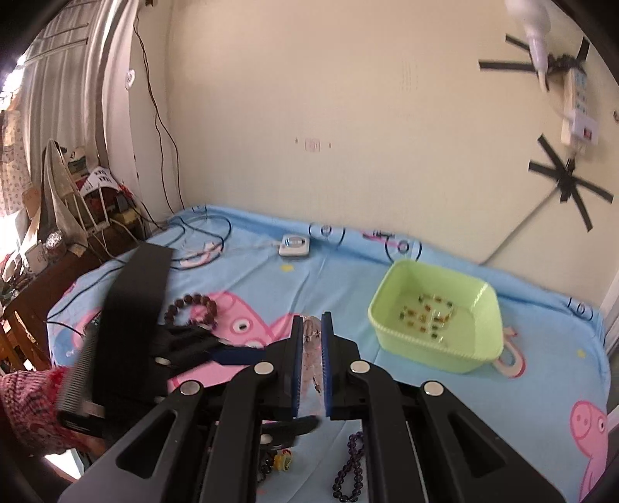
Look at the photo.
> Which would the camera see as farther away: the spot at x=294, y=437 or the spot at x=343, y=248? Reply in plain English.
The spot at x=343, y=248 sits farther back.
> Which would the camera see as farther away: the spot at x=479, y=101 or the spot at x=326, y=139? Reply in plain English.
The spot at x=326, y=139 sits farther back.
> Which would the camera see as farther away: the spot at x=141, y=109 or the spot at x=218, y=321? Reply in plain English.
The spot at x=141, y=109 sits farther back.
